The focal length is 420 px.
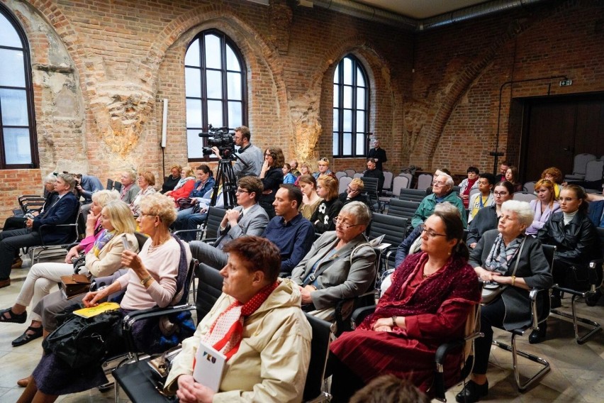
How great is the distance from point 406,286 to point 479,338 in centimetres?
65

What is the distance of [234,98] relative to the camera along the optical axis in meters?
9.55

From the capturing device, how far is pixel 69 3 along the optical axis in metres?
7.09

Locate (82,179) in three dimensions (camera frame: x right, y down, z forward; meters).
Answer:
(-3.75, -0.37, 7.16)

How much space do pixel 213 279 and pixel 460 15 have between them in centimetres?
1072

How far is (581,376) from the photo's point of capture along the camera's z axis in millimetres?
2896

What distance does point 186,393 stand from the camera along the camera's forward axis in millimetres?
1662

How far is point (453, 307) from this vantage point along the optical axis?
6.61 feet

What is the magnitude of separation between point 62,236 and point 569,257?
531cm

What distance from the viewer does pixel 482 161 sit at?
11.0m

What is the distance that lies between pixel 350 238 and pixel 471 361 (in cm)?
100

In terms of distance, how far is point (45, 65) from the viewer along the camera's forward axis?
23.5 ft

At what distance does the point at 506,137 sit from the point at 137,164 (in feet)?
28.2

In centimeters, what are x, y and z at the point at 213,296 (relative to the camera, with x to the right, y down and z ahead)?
(-49, 53, 231)

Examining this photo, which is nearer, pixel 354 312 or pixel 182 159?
pixel 354 312

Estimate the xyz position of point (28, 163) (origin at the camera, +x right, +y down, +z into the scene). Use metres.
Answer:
(-4.83, -0.67, 7.38)

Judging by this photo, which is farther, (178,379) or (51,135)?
(51,135)

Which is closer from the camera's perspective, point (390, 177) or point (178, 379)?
point (178, 379)

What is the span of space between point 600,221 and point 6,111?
8761 mm

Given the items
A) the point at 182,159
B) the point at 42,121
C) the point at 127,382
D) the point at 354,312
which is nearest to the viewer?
the point at 127,382

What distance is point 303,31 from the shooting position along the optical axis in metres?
9.93

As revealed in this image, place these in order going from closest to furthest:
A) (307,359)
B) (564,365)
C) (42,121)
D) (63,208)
(307,359) → (564,365) → (63,208) → (42,121)

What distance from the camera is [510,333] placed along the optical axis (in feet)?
11.6
